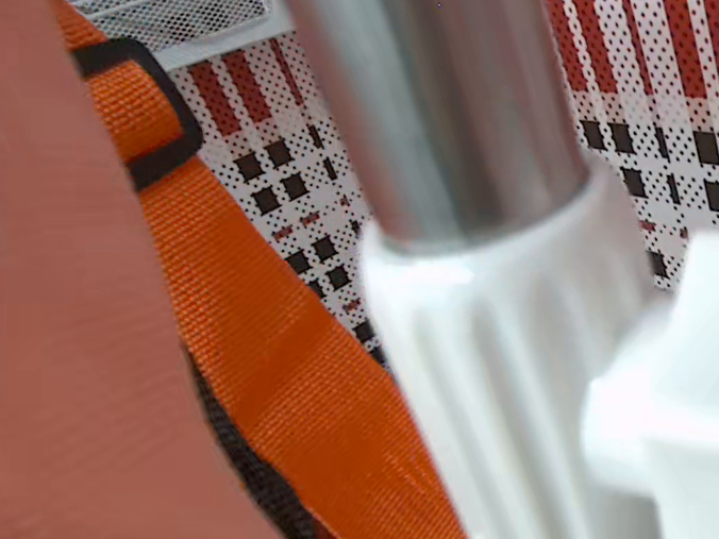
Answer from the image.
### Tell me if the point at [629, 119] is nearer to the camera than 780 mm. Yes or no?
yes

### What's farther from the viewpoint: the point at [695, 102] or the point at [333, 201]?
the point at [333, 201]

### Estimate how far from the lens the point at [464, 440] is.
about 65 mm

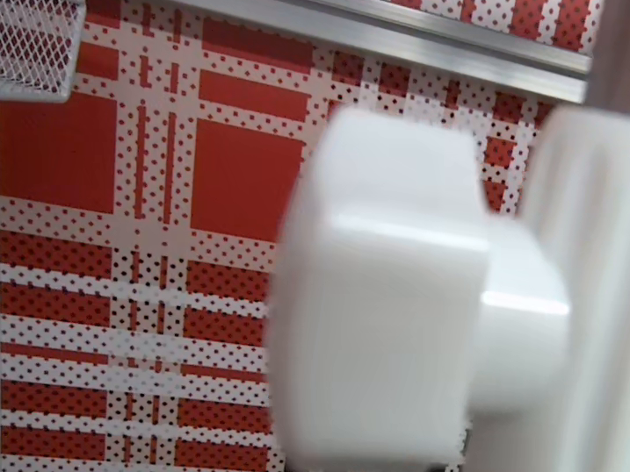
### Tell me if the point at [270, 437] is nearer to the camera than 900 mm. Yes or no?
yes

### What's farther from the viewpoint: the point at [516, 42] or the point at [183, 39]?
the point at [183, 39]

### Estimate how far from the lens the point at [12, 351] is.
about 498 mm

